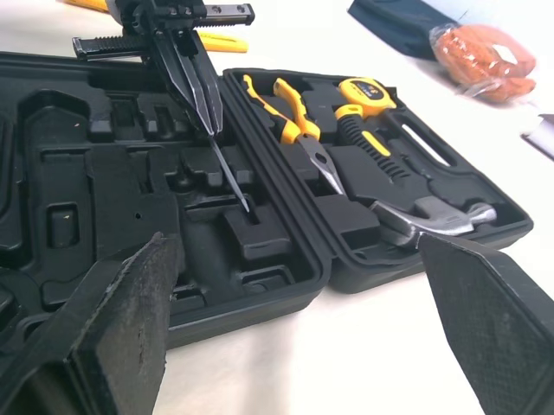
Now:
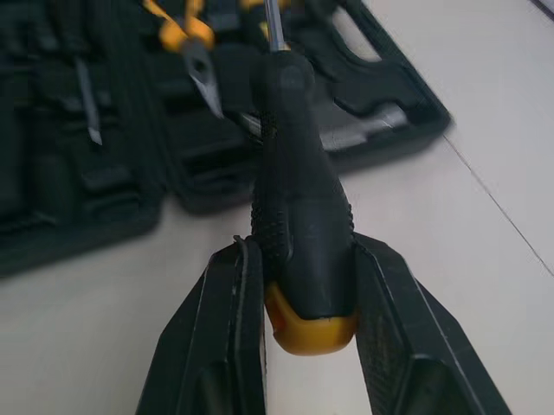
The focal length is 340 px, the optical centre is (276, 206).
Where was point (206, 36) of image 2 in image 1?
[317, 135]
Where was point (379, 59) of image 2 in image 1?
[455, 166]
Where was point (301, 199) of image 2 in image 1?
moved
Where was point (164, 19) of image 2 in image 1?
[279, 118]
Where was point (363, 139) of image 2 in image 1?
[471, 228]
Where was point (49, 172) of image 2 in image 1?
[206, 240]
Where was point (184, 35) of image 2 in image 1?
[301, 132]
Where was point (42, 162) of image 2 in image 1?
[197, 230]
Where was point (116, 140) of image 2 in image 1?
[266, 214]
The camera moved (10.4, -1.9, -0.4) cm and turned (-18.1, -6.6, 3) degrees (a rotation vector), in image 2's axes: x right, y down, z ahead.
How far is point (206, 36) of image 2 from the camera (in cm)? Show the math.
Match in image 1: (317, 135)
Lens distortion: small
Without the rotation = (317, 135) rotated by (18.1, 6.6, -3) degrees = (358, 4)
Shift in x = 358 − 206 = 152 px
Pixels from centre = 358 − 276 = 82 px
Depth = (focal length × move right − pixels from centre × move ahead) ÷ shift = (340 × 10.4 − 82 × (-0.4)) ÷ 152 = (3536 − (-32.8)) ÷ 152 = 3568.8 ÷ 152 = 23.5 cm
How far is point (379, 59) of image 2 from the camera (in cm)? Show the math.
Match in image 1: (455, 166)
Lens distortion: small
Without the rotation = (455, 166) rotated by (18.1, 6.6, -3) degrees = (525, 28)
Shift in x = 525 − 379 = 146 px
Pixels from centre = 525 − 276 = 249 px
Depth = (focal length × move right − pixels from centre × move ahead) ÷ shift = (340 × 10.4 − 249 × (-0.4)) ÷ 146 = (3536 − (-99.6)) ÷ 146 = 3635.6 ÷ 146 = 24.9 cm
